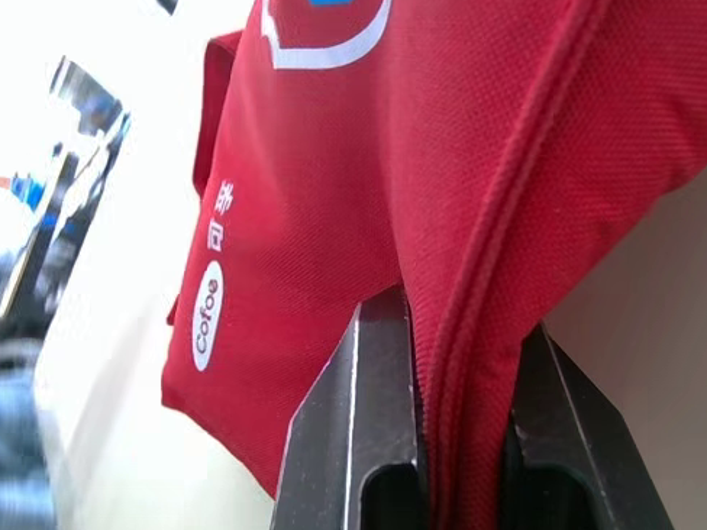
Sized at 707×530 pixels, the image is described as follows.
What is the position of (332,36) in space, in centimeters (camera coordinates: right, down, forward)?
(-0.5, -5.3, 13.0)

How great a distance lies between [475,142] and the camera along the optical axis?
63mm

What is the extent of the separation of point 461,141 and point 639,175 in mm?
20

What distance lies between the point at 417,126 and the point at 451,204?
14mm

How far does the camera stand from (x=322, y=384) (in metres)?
0.065

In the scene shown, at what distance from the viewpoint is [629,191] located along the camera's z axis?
0.196ft

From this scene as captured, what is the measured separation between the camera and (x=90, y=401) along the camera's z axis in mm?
438

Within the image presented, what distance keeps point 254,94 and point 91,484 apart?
1.071 feet

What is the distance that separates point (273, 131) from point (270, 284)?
3.9cm

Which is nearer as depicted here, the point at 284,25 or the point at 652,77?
the point at 652,77

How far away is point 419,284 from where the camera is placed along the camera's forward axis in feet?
0.221

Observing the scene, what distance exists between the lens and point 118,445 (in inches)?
13.92

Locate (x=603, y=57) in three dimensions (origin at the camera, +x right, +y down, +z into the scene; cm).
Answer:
(2.6, -2.2, 5.7)

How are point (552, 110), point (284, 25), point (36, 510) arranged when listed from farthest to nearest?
point (36, 510) > point (284, 25) > point (552, 110)

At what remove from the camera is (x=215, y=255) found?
174 millimetres

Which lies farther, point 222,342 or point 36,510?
point 36,510

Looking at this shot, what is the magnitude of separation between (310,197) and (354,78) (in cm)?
2.7

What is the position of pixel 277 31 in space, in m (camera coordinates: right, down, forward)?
(-0.020, -0.061, 0.148)

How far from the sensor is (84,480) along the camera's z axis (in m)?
0.392

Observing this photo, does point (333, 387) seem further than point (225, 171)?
No

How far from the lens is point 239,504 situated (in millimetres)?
212

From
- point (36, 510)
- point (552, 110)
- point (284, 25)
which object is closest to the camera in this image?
point (552, 110)
